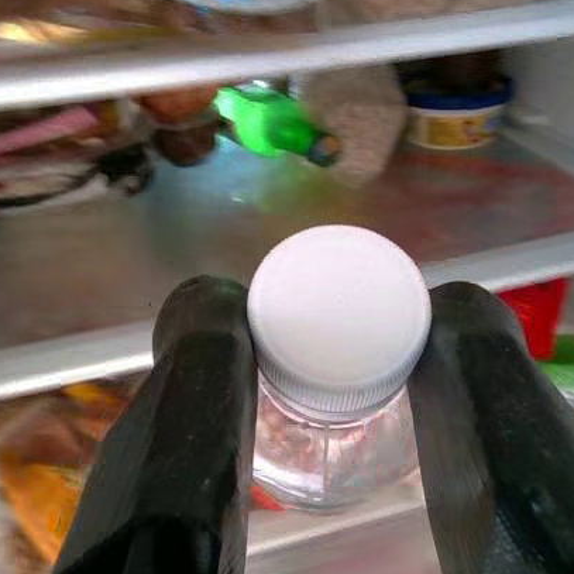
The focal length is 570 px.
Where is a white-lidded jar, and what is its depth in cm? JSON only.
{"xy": [337, 296], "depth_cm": 8.9}
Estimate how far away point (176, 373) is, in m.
0.073
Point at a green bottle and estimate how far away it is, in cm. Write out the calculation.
Position in the image: (268, 121)
Edges: (262, 156), (291, 98)
Size in pixels = √((291 - 262)² + (156 - 98)²) = 65 px
Actual size ≈ 6.2 cm
Depth = focal length × actual size / size in pixels = 570 × 6.2 / 65 = 54.4 cm
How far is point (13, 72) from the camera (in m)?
0.222
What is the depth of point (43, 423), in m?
0.442
